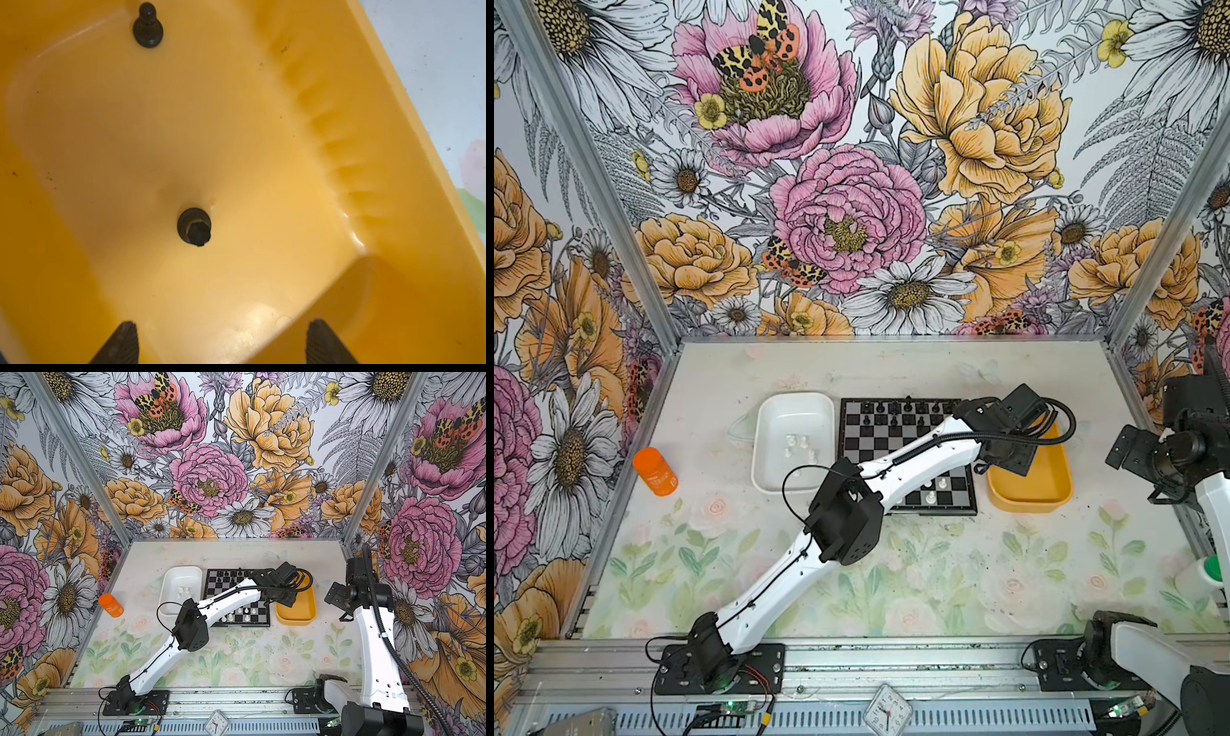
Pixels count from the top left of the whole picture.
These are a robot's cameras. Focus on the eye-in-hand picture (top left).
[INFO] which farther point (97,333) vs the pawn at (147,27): pawn at (147,27)
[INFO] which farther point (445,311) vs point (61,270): point (445,311)
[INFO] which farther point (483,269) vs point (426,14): point (426,14)
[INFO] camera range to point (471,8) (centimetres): 23
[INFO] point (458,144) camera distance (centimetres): 22
